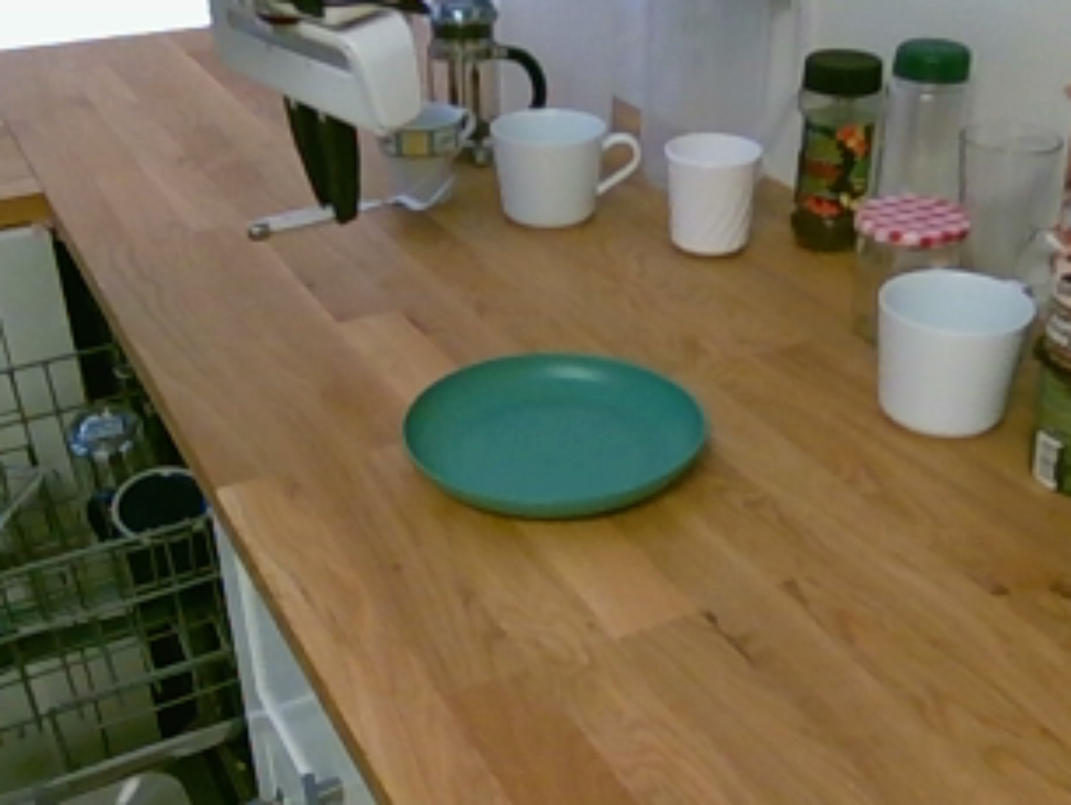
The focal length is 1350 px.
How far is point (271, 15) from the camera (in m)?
0.92
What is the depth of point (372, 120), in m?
0.92
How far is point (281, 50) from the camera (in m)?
0.96
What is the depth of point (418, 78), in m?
0.92
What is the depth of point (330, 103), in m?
0.95
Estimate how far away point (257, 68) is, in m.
0.99
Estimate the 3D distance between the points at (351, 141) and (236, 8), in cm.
12.3
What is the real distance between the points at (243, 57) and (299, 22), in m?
0.10
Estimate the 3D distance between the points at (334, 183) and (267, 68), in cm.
9.3
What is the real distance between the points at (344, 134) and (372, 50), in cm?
11.2
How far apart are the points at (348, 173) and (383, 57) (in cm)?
13.7
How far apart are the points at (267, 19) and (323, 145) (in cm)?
10.2
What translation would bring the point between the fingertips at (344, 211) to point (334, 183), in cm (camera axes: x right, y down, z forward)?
-0.2, -1.4, -3.3
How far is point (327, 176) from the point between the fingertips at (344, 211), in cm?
3.7
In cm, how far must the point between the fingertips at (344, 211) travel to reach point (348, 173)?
4.1
